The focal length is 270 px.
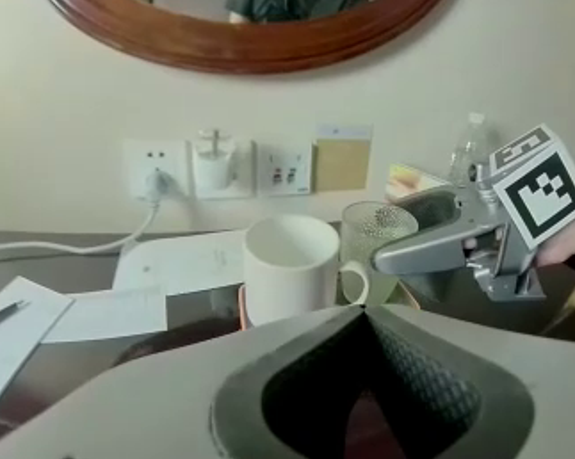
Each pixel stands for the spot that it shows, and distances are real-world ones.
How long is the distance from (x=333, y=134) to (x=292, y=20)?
0.19 metres

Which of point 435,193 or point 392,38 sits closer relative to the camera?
point 435,193

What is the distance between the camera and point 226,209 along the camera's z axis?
44.3 centimetres

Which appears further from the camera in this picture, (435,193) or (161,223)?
(161,223)

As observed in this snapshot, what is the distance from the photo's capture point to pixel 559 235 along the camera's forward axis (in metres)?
0.15

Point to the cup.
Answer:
[378,233]

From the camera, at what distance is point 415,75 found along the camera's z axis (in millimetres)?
376

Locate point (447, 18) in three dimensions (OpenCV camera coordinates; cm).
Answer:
(27.1, -37.5, 32.6)

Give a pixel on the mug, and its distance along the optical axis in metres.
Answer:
[289,269], 0.207 metres

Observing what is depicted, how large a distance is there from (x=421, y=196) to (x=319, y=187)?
208 millimetres

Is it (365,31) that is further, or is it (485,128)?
(485,128)

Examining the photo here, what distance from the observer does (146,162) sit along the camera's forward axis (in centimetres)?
38.4

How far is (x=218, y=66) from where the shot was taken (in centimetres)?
31.7

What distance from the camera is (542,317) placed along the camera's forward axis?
0.25m

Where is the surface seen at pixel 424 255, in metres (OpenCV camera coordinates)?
(0.107, 0.024, 0.199)

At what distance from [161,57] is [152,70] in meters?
0.04

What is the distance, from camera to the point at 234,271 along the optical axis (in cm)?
36.1

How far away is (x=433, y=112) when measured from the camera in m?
0.42

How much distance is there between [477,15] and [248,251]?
580 millimetres
